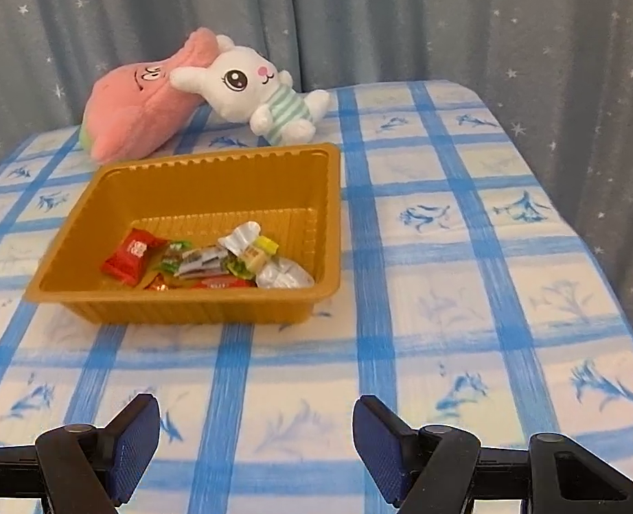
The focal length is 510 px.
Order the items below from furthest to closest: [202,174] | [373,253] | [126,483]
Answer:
[202,174], [373,253], [126,483]

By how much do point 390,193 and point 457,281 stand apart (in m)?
0.151

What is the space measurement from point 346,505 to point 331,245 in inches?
7.74

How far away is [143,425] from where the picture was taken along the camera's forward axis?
0.352 ft

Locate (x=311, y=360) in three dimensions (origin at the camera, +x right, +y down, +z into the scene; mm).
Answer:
(-3, 81, 398)

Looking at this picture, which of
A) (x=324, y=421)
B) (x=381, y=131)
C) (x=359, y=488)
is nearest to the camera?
(x=359, y=488)

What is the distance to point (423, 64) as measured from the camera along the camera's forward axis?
2.820 ft

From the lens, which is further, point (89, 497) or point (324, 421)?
point (324, 421)

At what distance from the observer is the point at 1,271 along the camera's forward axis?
0.523m

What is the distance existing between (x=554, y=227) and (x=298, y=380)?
0.306 meters

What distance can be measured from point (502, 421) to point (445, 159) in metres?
0.358

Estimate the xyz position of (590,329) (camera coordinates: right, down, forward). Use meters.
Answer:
(0.233, 0.057, 0.386)

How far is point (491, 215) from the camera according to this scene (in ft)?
1.677

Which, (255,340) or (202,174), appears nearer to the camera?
(255,340)

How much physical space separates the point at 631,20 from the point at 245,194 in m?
0.857

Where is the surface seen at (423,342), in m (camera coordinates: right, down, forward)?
(0.086, 0.067, 0.400)

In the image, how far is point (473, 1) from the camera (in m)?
0.779

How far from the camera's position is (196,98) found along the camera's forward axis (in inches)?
25.49

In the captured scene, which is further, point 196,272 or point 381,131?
point 381,131

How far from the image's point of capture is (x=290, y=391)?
376 millimetres

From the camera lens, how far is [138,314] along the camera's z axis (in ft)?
1.387

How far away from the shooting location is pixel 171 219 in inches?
21.89

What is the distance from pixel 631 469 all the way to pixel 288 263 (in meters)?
0.320
